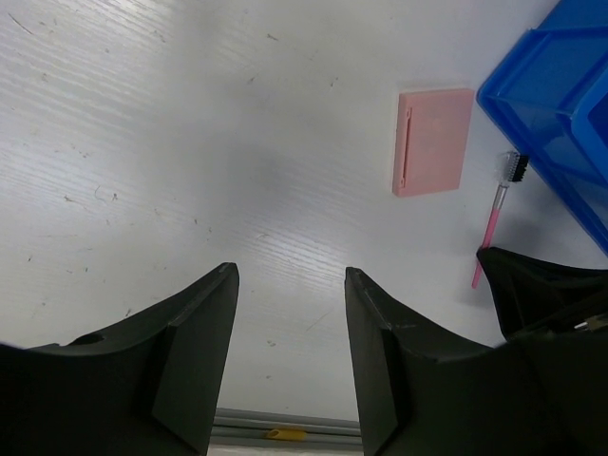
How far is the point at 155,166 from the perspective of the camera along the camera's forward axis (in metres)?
0.228

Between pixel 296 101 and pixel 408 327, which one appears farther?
pixel 296 101

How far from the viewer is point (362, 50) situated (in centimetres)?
23.0

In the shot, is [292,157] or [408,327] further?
[292,157]

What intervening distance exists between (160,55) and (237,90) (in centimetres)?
4.5

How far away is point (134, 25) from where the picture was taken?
0.193 meters

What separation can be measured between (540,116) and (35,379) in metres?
0.265

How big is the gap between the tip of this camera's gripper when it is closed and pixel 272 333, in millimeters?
181

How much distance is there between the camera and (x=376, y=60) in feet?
0.771

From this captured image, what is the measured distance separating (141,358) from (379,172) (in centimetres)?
23.2

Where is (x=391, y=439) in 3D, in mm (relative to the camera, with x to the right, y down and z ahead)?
(18, 42, 74)

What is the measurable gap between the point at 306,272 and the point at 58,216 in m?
0.172

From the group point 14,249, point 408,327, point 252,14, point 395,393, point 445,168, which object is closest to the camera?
point 395,393

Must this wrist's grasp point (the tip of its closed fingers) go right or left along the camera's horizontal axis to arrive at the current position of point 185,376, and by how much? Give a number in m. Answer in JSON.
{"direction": "left", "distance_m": 0.022}

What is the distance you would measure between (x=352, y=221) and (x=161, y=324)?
0.700ft

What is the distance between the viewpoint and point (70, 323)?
260mm

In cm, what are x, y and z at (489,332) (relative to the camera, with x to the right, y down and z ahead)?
(19.9, 10.8, 39.6)

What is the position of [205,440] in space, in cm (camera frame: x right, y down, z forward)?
(-2.9, 6.1, 10.8)

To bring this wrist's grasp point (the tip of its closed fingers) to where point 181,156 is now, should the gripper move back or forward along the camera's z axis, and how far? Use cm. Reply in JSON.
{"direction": "forward", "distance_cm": 8.0}

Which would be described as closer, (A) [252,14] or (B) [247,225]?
(A) [252,14]

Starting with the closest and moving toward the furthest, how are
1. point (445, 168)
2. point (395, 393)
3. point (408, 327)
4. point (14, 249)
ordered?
point (395, 393) < point (408, 327) < point (14, 249) < point (445, 168)

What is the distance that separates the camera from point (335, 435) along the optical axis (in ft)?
1.346

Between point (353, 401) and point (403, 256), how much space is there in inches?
6.89

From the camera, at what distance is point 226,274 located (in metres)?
0.134

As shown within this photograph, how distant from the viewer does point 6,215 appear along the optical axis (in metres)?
0.217

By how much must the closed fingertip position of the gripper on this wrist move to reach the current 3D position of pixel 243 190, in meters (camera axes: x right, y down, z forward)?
(-0.034, -0.044, 0.101)

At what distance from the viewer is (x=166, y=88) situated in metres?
0.210
